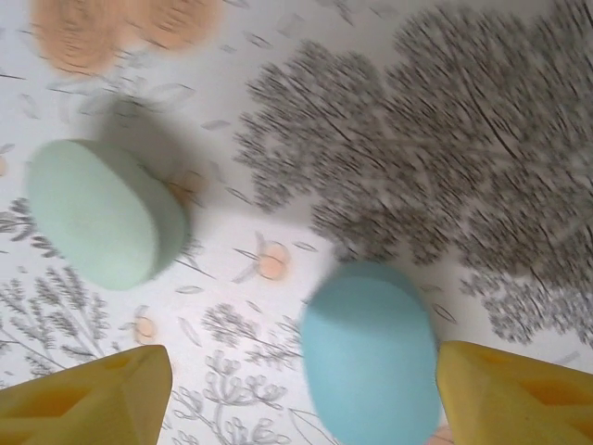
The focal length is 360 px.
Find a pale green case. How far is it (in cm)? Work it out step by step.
Pixel: (93, 214)
Edges: (46, 144), (159, 272)
Size in pixels = sqrt((159 - 46)**2 + (272 - 144)**2) = 171 px
Physical size ~ 5.8 cm
Distance from the camera = focal length * physical size / size in pixels = 360 * 5.8 / 171 = 12.2 cm
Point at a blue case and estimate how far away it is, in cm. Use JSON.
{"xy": [372, 357], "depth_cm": 10.7}
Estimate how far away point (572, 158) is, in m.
0.10
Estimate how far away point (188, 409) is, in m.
0.16
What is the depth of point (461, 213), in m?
0.12
